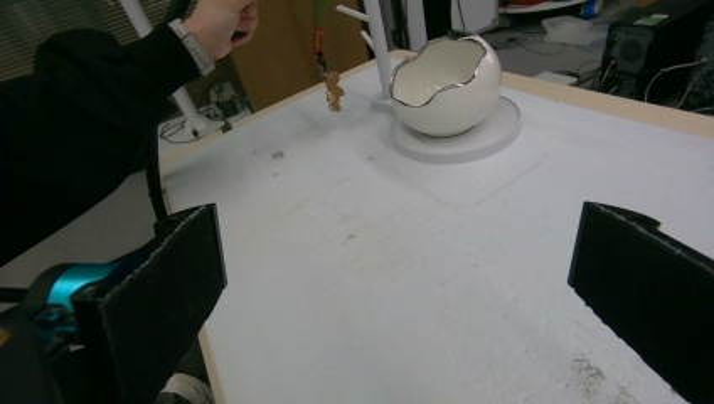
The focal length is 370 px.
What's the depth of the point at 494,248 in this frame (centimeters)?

The point at 494,248 sits about 32.5 cm away.

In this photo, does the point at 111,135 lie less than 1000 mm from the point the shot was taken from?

Yes

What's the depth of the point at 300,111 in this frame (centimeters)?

It's roughly 66.9 cm from the lens.

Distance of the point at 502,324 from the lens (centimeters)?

The point at 502,324 sits about 26.8 cm away.

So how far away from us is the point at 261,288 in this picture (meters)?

Somewhere near 0.353 m.

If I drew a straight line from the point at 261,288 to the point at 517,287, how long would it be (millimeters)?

The distance is about 229 mm.

